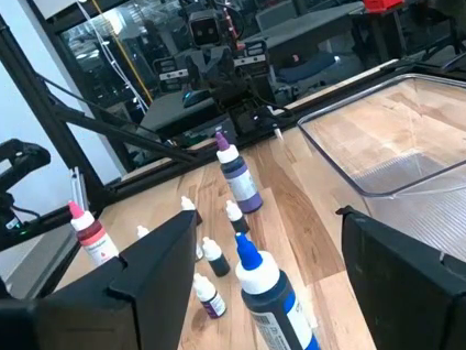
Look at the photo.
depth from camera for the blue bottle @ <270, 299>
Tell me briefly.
Close to 0.234 m.
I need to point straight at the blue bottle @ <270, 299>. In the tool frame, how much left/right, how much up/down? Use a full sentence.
Move the gripper 0.011 m to the right and 0.111 m down.
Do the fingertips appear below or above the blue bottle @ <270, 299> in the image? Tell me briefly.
In the image, the fingertips are above the blue bottle @ <270, 299>.
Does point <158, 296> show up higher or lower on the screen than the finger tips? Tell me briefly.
Point <158, 296> is lower in the image.
